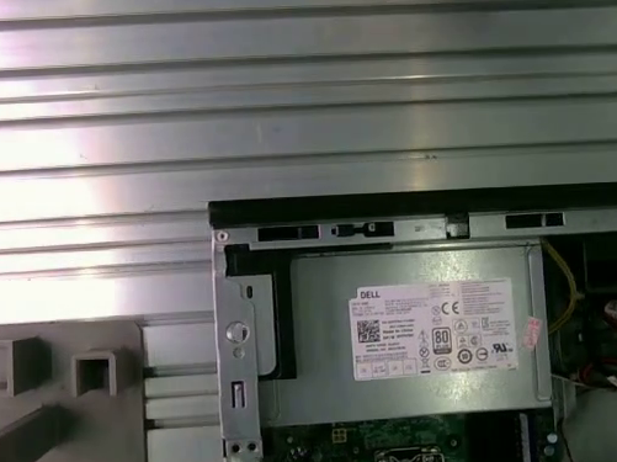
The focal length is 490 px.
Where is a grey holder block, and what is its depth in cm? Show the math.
Position in the image: (26, 355)
Endpoints: (6, 340), (9, 396)
Span in the image = sqrt((9 - 6)**2 + (396 - 340)**2) = 56 px
True span ~ 3.7 cm
Depth = focal length * true span / span in the image = 490 * 3.7 / 56 = 32.4 cm
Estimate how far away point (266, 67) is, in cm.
38.8
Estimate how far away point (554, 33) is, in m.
0.396
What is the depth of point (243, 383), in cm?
20.9
